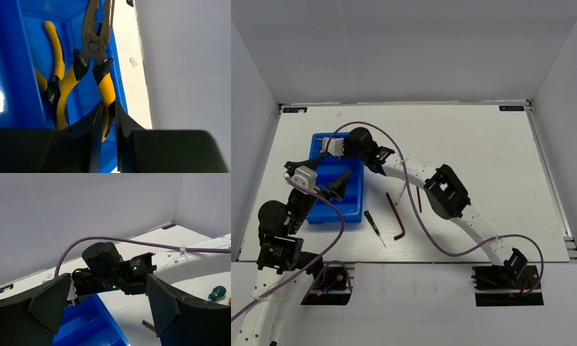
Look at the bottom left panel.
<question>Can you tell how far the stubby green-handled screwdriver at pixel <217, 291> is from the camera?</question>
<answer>0.460 m</answer>
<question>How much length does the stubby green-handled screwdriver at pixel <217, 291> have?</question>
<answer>0.063 m</answer>
